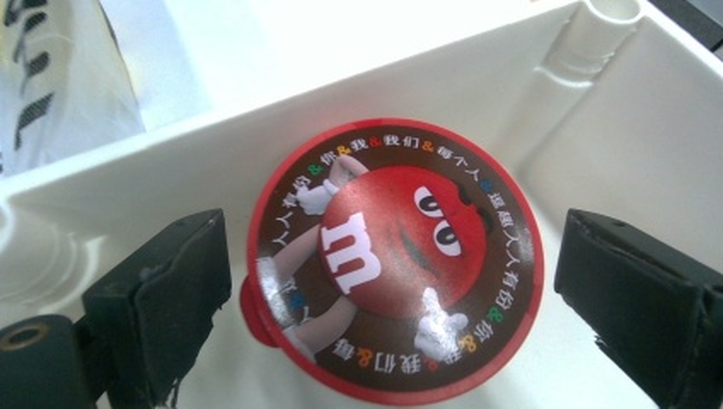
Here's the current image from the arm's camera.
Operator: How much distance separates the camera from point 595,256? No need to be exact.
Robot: 78 millimetres
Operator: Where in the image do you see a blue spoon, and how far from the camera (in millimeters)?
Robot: Not in view
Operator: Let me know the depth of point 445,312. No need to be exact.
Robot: 72 millimetres
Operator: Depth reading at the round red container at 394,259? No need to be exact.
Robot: 75 millimetres
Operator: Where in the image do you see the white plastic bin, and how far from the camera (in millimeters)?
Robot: 597,145, 136 millimetres
